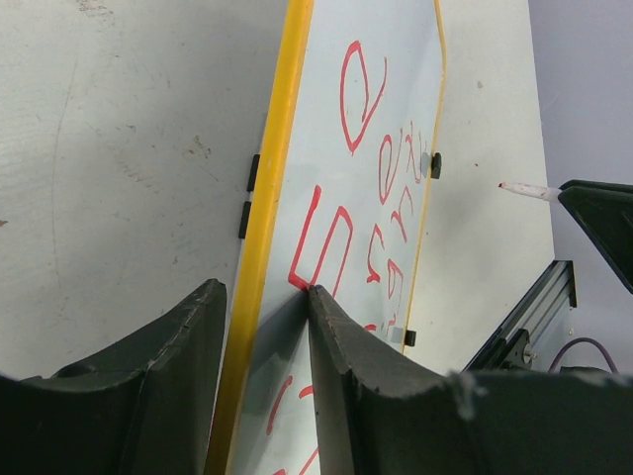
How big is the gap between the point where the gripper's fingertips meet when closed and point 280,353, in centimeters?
2.4

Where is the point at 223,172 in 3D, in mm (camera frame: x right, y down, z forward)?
(-64, -44, 287)

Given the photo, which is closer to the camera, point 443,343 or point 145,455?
point 145,455

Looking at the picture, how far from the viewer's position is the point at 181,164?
266 mm

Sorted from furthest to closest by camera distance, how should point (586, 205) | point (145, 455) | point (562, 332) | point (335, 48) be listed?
point (562, 332) → point (586, 205) → point (335, 48) → point (145, 455)

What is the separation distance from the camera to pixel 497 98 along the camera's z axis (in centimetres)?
57.4

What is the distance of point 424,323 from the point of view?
47.8cm

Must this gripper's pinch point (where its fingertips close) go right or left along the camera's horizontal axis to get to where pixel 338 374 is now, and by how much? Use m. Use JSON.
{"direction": "right", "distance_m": 0.022}

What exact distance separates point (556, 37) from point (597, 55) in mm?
62

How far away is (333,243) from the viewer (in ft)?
0.54

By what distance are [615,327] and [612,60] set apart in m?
0.44

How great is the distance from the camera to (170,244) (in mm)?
263

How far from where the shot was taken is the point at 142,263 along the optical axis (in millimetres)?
250

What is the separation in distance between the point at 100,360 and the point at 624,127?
76.8 cm

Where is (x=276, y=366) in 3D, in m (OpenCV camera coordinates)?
(-0.013, 0.040, 0.132)

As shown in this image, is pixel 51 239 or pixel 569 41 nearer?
pixel 51 239

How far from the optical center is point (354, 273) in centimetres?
19.0

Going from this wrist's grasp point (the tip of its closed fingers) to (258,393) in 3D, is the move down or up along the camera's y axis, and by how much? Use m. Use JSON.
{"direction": "down", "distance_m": 0.027}

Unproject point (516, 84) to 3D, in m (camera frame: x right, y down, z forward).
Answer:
(0.276, -0.211, 0.618)

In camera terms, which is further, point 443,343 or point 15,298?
point 443,343

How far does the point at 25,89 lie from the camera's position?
0.20 metres

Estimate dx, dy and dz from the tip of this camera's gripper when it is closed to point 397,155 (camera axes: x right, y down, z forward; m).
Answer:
(0.061, -0.062, 0.085)

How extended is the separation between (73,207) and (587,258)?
80.7 cm

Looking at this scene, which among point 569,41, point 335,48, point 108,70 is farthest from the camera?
point 569,41

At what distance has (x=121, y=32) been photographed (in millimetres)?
235

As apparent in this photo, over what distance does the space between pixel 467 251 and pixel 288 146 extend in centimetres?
45.9

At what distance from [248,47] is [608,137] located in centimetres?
60.3
